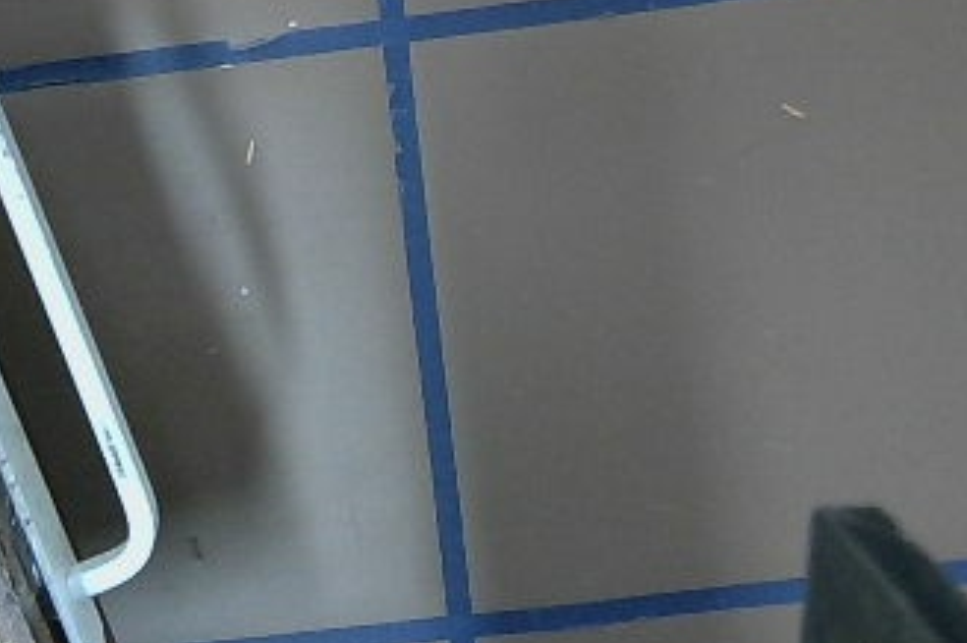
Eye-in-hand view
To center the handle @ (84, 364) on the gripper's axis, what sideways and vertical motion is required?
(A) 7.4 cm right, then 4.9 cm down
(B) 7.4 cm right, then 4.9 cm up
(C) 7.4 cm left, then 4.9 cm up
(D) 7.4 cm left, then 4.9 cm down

D

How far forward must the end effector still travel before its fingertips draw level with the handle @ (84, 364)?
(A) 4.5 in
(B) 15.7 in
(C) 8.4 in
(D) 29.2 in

C

